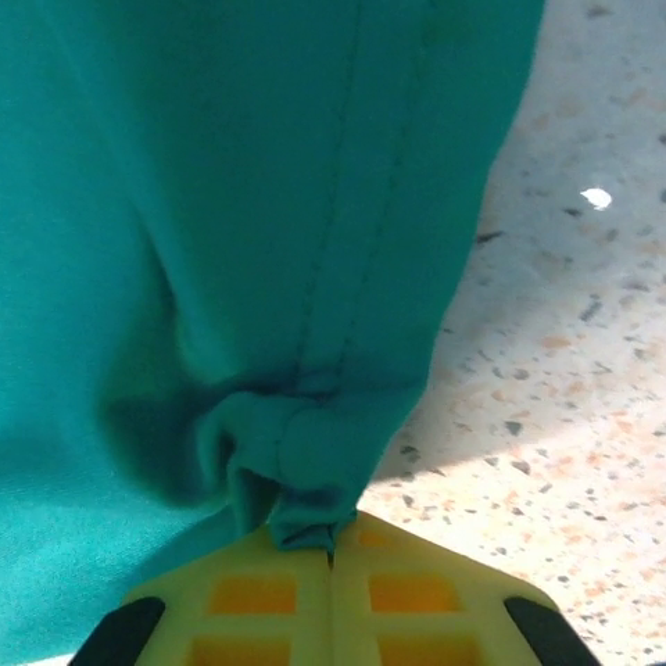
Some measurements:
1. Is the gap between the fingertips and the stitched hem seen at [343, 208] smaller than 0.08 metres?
Yep.
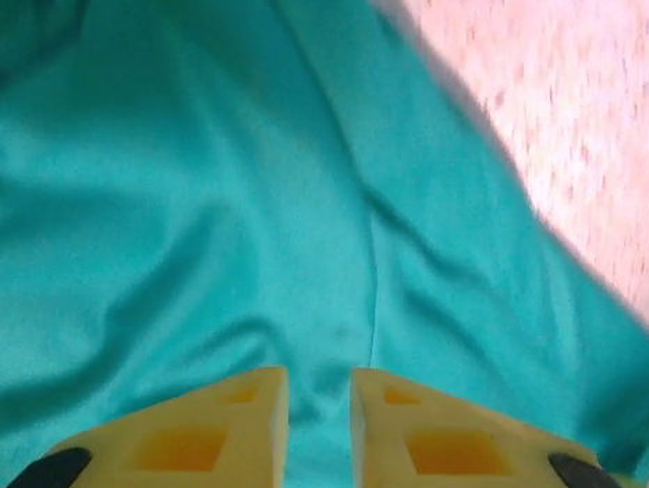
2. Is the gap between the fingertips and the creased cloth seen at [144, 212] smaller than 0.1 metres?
Yep.
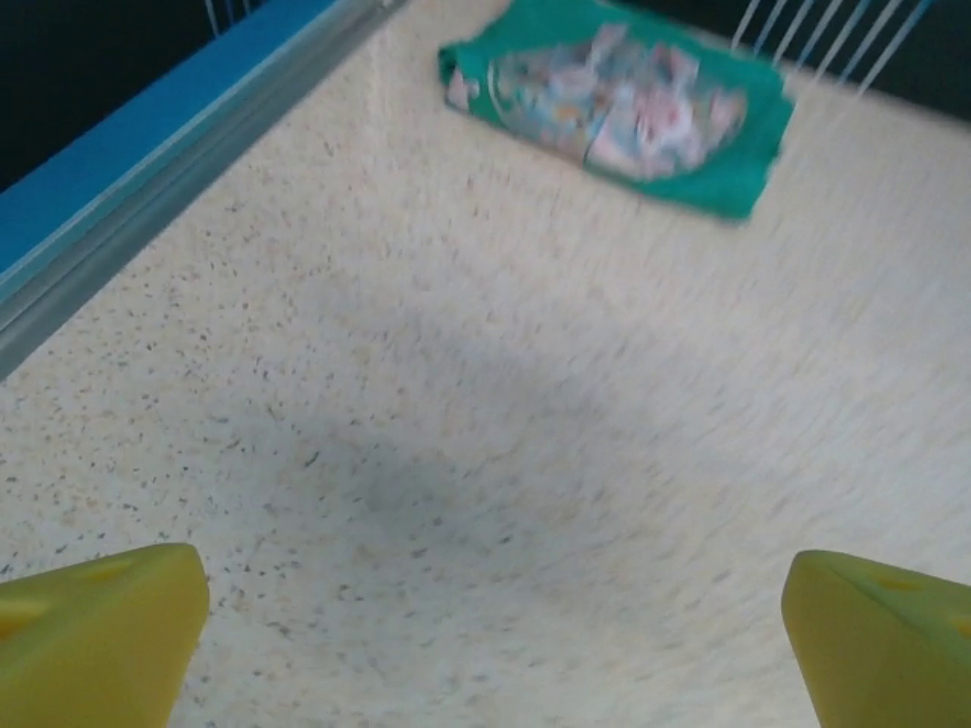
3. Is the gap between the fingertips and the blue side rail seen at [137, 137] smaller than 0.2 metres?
Nope.
